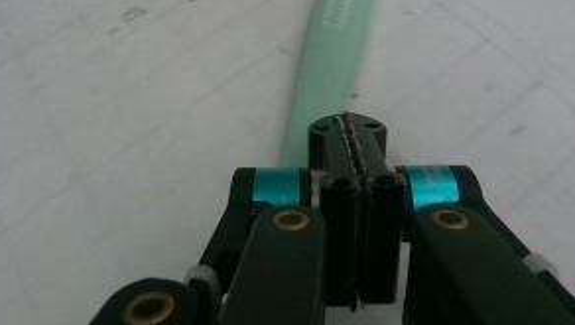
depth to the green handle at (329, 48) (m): 0.124
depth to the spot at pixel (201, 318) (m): 0.058
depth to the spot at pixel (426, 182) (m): 0.078
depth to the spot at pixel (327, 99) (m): 0.118
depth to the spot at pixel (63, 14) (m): 0.149
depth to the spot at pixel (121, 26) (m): 0.142
